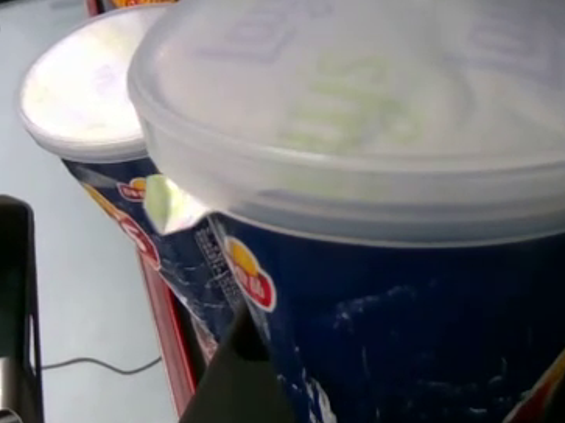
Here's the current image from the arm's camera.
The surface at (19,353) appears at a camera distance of 478 millimeters.
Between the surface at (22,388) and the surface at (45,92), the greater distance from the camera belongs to the surface at (22,388).
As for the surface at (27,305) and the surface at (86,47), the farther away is the surface at (27,305).
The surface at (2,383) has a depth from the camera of 455 millimeters.
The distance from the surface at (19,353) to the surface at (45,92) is 392 millimeters.
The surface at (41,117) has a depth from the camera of 152 millimeters.
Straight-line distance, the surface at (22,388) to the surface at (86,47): 390 millimeters.
